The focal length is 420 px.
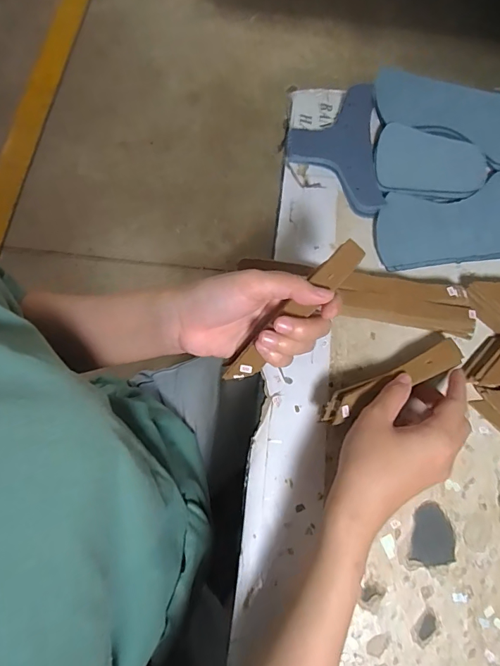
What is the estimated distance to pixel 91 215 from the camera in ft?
4.77

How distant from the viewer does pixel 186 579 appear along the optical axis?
400mm

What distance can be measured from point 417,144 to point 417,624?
0.41m

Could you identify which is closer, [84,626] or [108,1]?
[84,626]

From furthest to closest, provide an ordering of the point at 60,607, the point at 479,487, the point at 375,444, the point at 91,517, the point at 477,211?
the point at 477,211 > the point at 479,487 > the point at 375,444 > the point at 91,517 > the point at 60,607

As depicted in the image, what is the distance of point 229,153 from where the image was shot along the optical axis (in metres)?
1.42

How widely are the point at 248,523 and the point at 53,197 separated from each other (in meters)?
1.44

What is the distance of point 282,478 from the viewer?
1.127 feet

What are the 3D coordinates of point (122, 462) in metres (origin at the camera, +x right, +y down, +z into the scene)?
(-0.072, 0.072, 0.256)

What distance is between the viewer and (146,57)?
146.0 cm

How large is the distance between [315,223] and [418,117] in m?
0.16

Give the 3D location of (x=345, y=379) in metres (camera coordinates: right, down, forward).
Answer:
(0.083, 0.036, 0.357)

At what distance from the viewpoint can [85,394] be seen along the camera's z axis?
0.25 m

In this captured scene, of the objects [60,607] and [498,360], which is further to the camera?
[498,360]

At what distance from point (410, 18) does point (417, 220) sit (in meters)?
2.08

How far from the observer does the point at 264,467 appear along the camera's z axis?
34.5 centimetres

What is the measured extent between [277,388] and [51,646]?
0.21m

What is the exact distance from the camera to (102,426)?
0.24 metres

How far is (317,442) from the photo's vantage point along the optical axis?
0.35 m

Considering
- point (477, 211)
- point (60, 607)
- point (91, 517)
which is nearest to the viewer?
point (60, 607)

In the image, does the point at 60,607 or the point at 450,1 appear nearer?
the point at 60,607

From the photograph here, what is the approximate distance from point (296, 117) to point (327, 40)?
4.732ft

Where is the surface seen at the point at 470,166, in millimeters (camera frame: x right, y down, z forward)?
(222, -169, 387)
